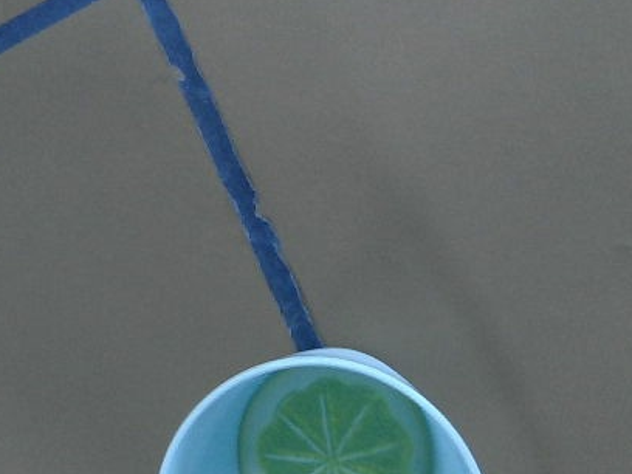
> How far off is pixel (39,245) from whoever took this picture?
Seen from the camera, pixel (39,245) lies at a depth of 25.7 centimeters.
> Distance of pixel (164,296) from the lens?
The range from the camera to pixel (164,296) is 25.4 centimeters.
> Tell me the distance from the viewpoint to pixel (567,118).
From where the picture was taken, pixel (567,118) is about 24.3 centimeters away.
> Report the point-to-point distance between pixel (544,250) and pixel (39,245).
The direct distance between pixel (544,250) and pixel (39,245) works out to 17.7 centimeters.
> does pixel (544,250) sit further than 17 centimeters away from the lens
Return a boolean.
True
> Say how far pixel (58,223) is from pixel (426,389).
The direct distance between pixel (58,223) and pixel (426,389) works out to 14.3 centimeters.
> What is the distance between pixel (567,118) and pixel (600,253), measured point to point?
The vector from pixel (567,118) to pixel (600,253) has a length of 4.5 centimeters.
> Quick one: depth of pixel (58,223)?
From where the picture was taken, pixel (58,223) is about 25.7 centimeters away.
